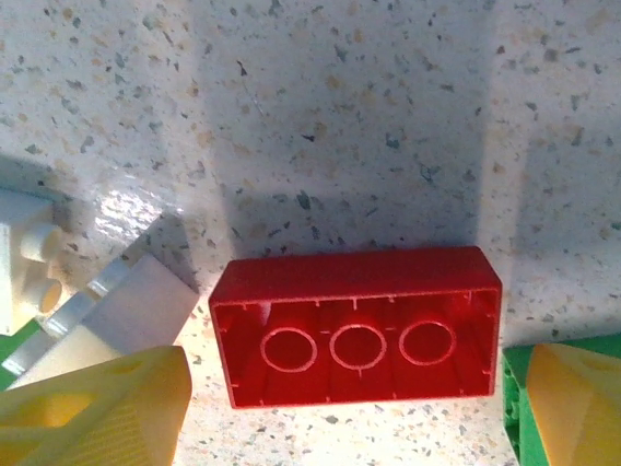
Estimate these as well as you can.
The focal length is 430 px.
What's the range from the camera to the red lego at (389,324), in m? 0.100 m
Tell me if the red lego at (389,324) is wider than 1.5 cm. yes
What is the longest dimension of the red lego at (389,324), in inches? 2.5 in
